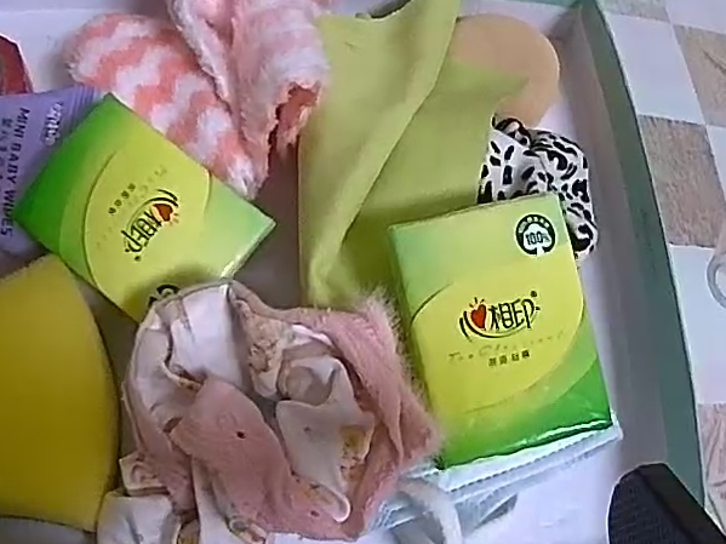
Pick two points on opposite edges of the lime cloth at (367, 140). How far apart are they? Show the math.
Physical span ≈ 5.3 cm
Edge pixels: (304, 131), (483, 159)
Span in the image = sqrt((483 - 304)^2 + (159 - 131)^2) = 181 px
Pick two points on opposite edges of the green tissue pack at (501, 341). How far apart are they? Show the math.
Physical span ≈ 6.1 cm
Edge pixels: (470, 209), (527, 446)
Span in the image = sqrt((527 - 470)^2 + (446 - 209)^2) = 244 px
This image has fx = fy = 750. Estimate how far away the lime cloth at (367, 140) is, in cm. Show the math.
Depth = focal length * physical span / span in the image = 750 * 5.3 / 181 = 22.0 cm
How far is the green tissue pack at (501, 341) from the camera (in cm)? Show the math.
Depth = focal length * physical span / span in the image = 750 * 6.1 / 244 = 18.8 cm
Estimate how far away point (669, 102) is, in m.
0.282
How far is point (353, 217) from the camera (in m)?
0.196
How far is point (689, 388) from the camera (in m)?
0.192
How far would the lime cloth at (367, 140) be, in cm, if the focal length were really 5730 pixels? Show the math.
Depth = focal length * physical span / span in the image = 5730 * 5.3 / 181 = 167.8 cm
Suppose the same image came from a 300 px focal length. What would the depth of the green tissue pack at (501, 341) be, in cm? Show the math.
Depth = focal length * physical span / span in the image = 300 * 6.1 / 244 = 7.5 cm
